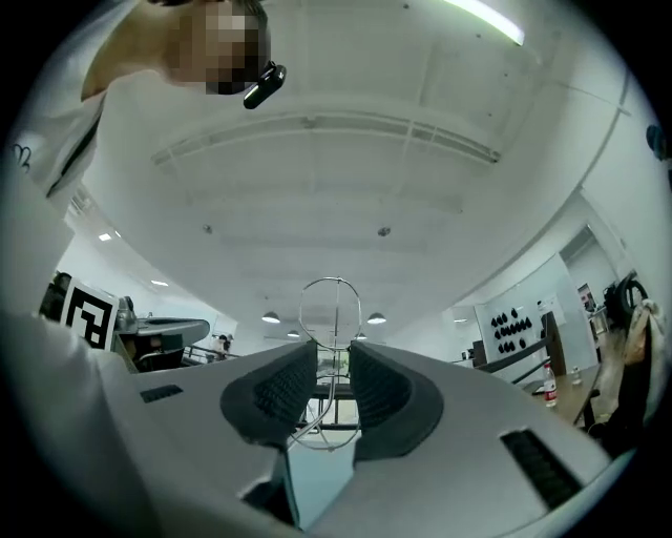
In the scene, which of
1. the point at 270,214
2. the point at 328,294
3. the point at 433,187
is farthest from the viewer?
the point at 328,294

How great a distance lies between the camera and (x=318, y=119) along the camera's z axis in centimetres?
148.4

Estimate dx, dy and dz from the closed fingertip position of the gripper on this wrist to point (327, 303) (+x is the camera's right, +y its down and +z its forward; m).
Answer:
(-0.291, 1.349, 5.493)

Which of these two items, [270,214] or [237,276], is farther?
[237,276]

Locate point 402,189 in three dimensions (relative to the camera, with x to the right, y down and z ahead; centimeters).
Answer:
(111.4, -123.6, 236.5)

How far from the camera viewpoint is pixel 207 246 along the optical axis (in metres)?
3.42

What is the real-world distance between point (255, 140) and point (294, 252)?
252.0 centimetres

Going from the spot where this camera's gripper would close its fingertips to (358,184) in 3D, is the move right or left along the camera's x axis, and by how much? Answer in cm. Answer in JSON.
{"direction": "right", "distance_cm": 37.7}

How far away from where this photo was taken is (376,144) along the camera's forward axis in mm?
1814

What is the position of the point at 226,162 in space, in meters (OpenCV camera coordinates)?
(-1.701, -1.591, 1.926)

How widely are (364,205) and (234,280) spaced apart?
4537 mm

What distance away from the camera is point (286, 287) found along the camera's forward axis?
5007mm

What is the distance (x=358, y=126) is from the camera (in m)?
1.54

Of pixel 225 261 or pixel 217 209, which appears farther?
pixel 225 261

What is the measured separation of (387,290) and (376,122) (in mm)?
4615

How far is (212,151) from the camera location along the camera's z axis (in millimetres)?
1737

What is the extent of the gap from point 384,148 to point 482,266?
7.921ft

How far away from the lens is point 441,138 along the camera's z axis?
4.853 ft

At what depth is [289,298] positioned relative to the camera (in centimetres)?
555.3

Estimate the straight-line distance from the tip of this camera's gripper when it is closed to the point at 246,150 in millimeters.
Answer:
2751

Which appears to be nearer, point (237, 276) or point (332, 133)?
point (332, 133)

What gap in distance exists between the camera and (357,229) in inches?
123.99

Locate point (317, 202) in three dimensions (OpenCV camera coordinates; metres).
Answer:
(-0.310, -1.088, 2.660)

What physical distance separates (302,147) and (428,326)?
491.6 cm

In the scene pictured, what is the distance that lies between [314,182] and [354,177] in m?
0.64

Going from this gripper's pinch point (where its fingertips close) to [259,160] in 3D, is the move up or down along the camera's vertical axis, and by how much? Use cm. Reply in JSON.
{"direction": "up", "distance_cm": 160.6}

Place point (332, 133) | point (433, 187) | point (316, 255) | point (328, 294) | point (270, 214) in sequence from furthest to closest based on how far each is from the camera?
point (328, 294) > point (316, 255) > point (270, 214) > point (433, 187) > point (332, 133)
